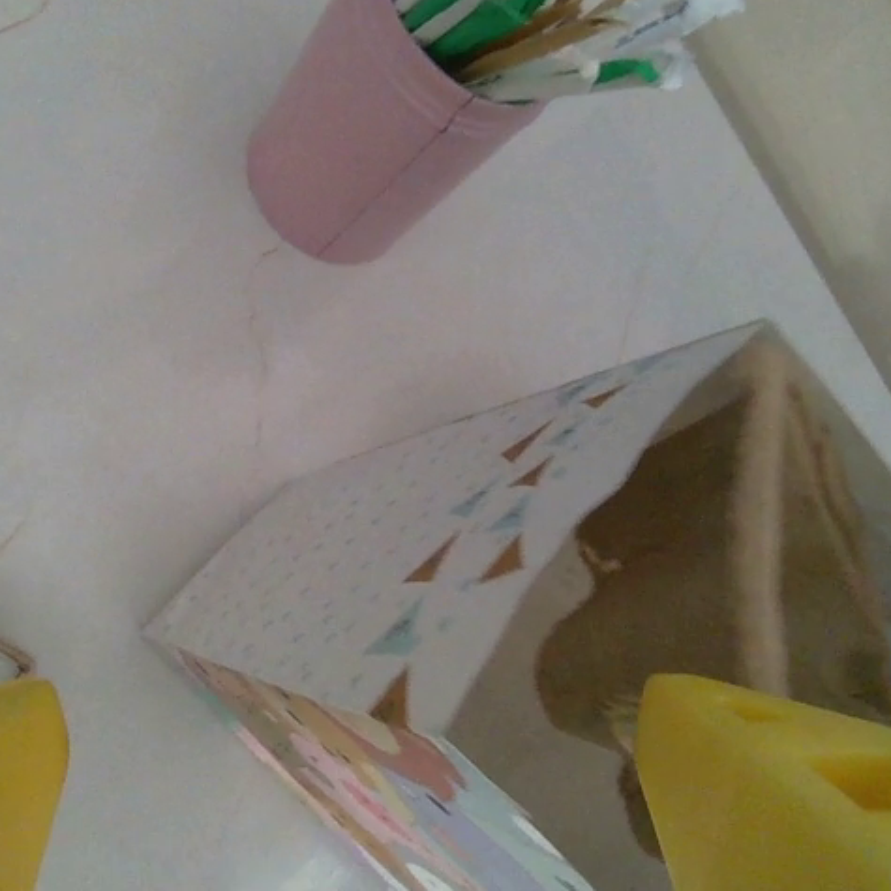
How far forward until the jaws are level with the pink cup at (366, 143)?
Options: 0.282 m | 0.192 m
0.282 m

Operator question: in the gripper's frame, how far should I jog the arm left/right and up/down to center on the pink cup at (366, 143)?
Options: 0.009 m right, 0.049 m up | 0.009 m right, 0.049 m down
0.009 m right, 0.049 m up

